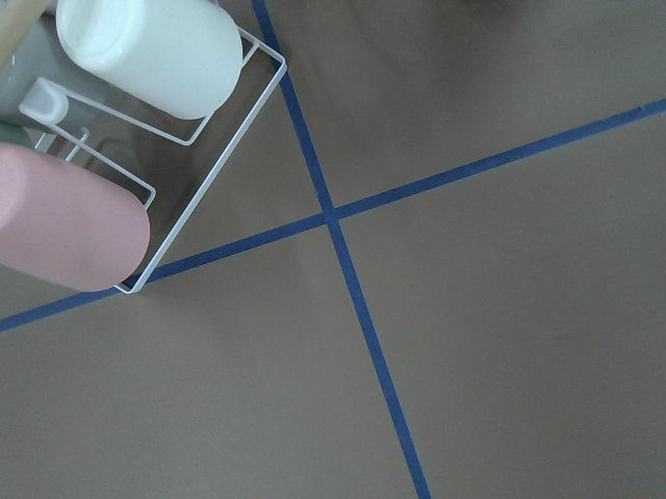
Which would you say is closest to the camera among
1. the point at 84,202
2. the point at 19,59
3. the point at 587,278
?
the point at 19,59

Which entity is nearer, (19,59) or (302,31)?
(19,59)

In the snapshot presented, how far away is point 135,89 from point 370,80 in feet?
0.631

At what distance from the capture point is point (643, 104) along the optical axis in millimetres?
389

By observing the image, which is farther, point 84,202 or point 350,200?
point 350,200

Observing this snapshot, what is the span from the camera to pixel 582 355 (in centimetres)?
38.8

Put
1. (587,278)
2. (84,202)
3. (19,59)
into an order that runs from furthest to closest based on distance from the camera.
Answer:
1. (587,278)
2. (84,202)
3. (19,59)

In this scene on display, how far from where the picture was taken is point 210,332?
395mm

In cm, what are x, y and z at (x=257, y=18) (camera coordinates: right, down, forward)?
(-6.2, -19.2, 39.6)

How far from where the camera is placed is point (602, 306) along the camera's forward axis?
38.8cm

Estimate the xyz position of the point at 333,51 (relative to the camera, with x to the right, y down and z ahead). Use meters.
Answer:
(0.000, -0.164, 0.394)

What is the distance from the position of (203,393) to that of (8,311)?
176mm

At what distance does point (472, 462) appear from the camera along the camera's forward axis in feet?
1.276

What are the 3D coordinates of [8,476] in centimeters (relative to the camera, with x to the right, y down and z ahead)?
(-26.9, 18.6, 39.7)

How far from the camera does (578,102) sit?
39.0 cm

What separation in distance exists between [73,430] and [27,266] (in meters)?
0.194

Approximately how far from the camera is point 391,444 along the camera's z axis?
39.0 cm

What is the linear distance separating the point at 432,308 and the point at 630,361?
16.4 cm

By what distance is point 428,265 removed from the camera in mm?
391

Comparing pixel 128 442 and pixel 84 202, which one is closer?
pixel 84 202

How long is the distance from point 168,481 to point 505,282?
12.53 inches

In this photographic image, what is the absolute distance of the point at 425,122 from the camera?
392 mm

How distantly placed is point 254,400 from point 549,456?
0.242 meters
